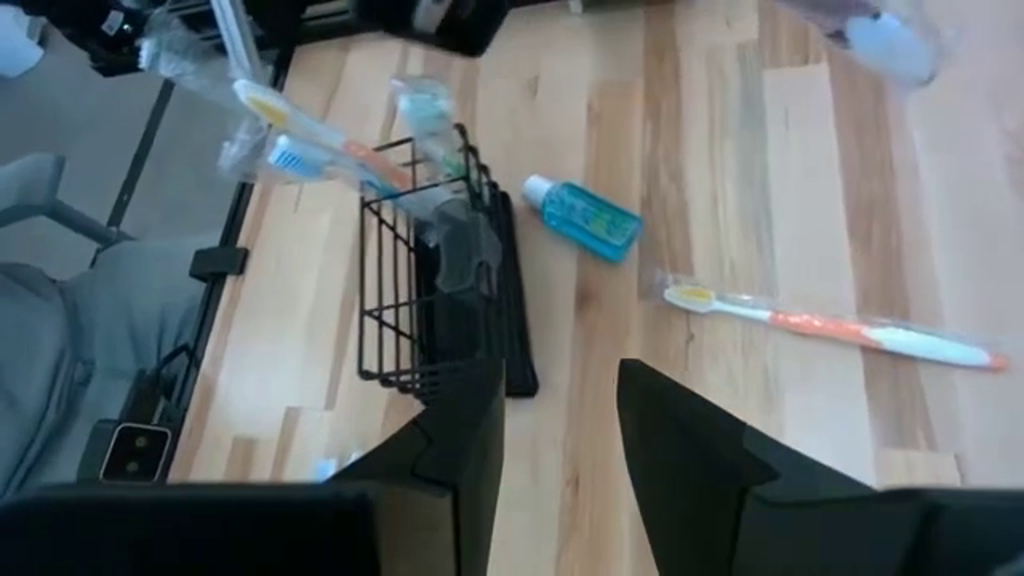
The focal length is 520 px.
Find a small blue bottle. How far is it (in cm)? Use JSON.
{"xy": [581, 215], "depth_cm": 36.8}
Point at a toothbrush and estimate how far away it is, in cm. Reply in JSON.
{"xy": [901, 341], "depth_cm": 29.3}
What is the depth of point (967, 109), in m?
0.334
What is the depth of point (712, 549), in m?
0.064
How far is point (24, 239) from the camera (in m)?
1.526
